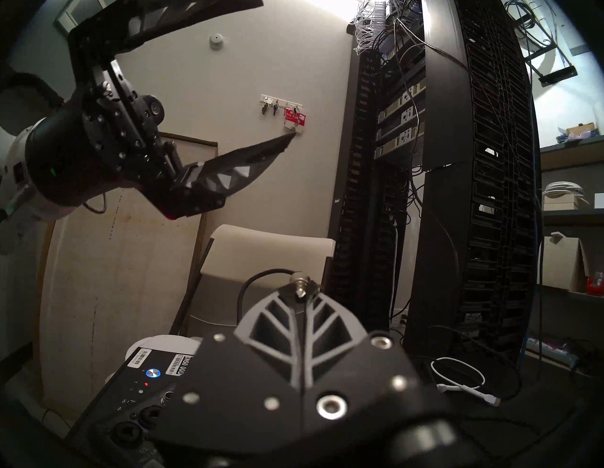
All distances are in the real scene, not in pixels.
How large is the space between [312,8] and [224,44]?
0.595m

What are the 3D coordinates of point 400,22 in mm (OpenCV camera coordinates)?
(394, -839, 755)

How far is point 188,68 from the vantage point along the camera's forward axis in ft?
3.270

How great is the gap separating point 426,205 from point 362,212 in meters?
0.548

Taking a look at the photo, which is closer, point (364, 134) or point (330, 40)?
point (364, 134)

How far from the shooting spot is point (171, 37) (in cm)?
95.9

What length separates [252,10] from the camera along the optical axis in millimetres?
1053

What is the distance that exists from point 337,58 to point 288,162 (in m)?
0.686

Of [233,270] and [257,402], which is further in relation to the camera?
[233,270]

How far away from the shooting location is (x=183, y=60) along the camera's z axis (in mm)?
987

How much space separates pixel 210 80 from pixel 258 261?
3.024 feet

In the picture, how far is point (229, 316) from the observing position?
107.6cm

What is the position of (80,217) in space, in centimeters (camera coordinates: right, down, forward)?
(-89.4, -6.3, 78.4)

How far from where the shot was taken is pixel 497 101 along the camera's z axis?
0.446 meters

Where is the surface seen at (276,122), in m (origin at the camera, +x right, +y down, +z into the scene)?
(-0.127, -0.562, 1.119)

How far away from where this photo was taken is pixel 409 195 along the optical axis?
1.202 m

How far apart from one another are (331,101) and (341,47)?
0.363 metres

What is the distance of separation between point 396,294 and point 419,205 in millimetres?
516

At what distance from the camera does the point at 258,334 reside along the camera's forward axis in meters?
0.080

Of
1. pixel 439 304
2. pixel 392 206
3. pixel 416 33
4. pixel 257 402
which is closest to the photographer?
pixel 257 402

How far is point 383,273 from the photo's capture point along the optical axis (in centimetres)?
112.8

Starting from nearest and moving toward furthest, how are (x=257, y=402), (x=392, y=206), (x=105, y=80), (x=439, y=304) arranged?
(x=257, y=402) < (x=105, y=80) < (x=439, y=304) < (x=392, y=206)

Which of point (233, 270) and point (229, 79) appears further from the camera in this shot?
point (229, 79)
